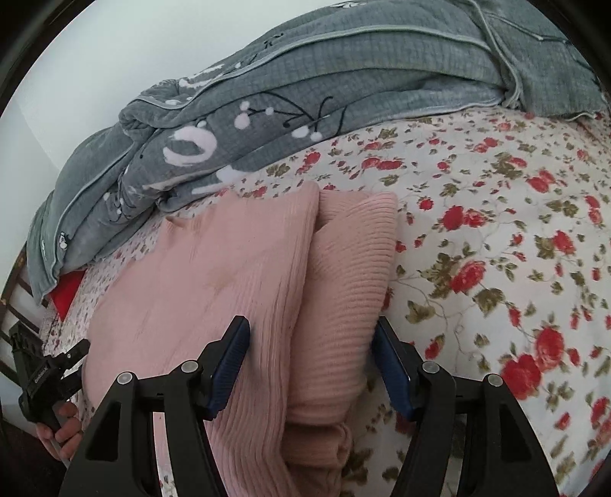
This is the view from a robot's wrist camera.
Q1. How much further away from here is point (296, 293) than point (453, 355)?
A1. 3.1 centimeters

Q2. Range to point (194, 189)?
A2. 32.8 centimeters

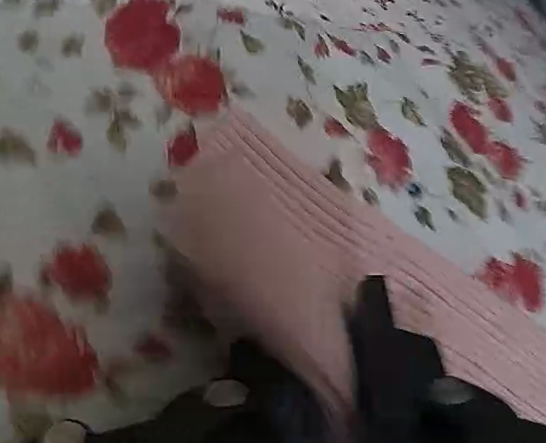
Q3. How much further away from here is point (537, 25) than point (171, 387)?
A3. 24.1 centimeters

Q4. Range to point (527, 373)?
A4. 13.6 centimeters

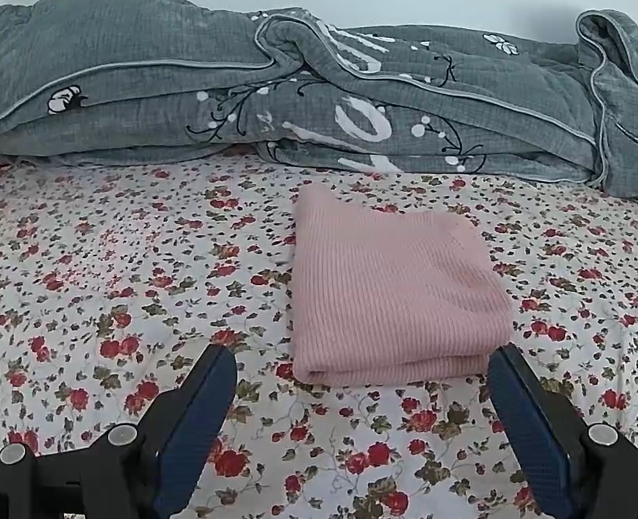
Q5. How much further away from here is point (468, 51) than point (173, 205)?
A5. 17.7 centimeters

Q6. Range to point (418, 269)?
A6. 38.0 centimeters

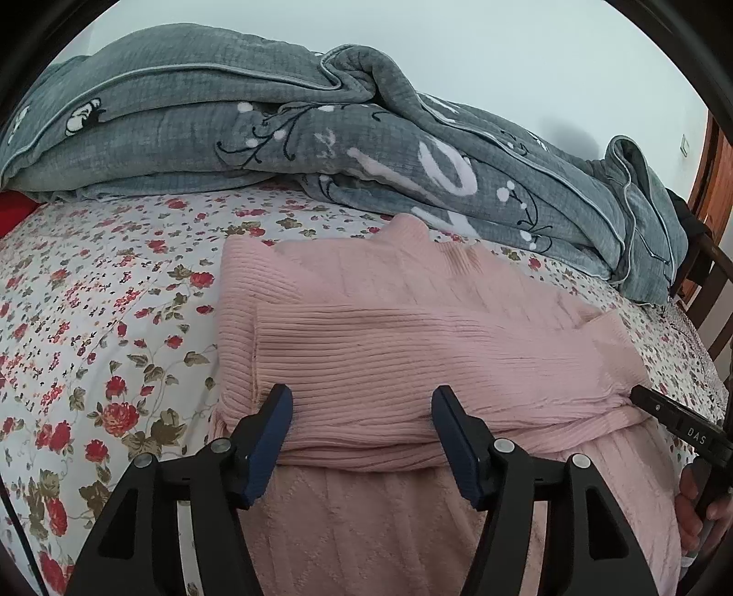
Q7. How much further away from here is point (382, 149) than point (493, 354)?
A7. 13.0 centimeters

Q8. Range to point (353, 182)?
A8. 33.4 centimeters

